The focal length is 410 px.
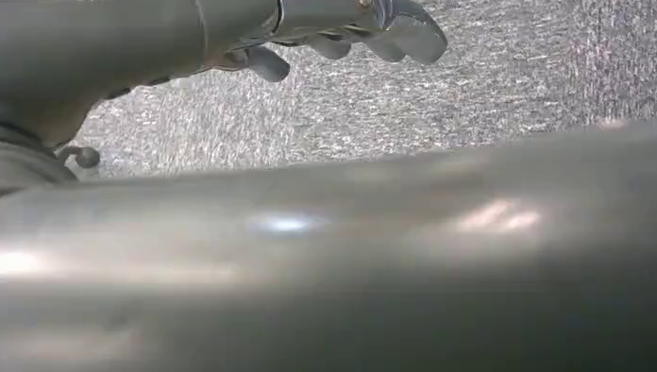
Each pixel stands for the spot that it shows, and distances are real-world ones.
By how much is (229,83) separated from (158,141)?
0.16 meters

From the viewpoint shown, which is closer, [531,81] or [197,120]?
[531,81]

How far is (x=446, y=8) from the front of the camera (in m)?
0.44

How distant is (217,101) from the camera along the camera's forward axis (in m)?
0.61

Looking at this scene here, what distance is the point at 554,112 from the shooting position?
36.9 centimetres

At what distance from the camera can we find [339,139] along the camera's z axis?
48.9 centimetres

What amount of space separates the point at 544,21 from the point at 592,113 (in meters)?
0.11

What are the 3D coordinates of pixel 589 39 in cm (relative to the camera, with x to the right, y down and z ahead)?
(24.5, -13.8, 36.4)

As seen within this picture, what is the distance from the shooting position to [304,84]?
53.2cm

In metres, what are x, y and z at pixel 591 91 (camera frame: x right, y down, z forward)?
(0.242, -0.087, 0.356)

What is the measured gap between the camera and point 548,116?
0.37 metres

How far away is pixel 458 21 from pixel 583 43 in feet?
0.42

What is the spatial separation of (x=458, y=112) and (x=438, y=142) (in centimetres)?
3.6

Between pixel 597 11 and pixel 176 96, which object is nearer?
pixel 597 11

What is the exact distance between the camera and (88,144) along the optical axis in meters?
0.76

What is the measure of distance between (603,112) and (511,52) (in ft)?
0.35

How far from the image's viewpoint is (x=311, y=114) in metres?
0.52

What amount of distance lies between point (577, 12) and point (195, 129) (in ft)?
1.67

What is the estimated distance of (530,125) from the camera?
14.87 inches

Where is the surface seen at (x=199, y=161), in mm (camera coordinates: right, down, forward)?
(-188, -35, 606)

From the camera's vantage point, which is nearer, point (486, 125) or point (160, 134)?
point (486, 125)
